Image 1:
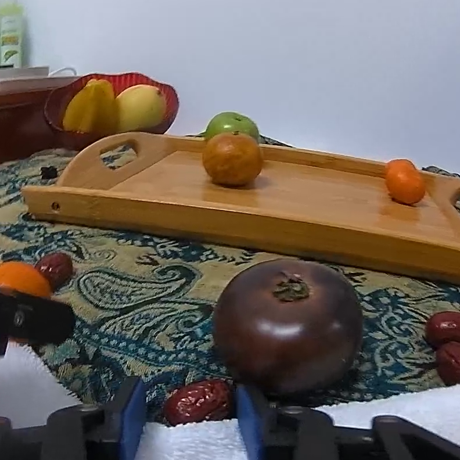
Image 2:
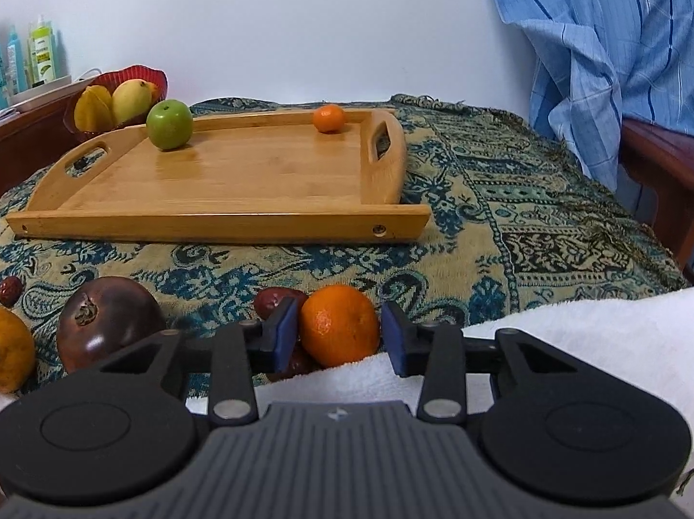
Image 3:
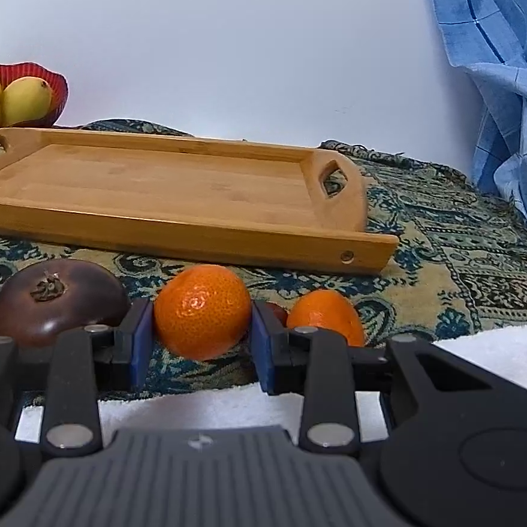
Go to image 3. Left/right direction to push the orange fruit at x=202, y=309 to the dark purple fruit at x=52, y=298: left.
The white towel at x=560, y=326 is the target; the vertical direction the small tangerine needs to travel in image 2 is down.
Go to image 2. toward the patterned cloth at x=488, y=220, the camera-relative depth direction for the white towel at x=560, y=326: farther
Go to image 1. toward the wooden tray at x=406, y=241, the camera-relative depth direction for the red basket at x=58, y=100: closer
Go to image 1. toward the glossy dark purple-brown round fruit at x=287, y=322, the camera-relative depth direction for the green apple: closer
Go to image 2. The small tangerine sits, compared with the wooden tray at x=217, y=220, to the right in the photo.
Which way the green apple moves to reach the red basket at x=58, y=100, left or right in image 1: left.
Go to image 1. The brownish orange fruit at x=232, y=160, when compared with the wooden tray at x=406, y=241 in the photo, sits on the left.
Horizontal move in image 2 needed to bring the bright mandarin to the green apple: left.
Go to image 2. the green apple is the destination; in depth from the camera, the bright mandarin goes farther
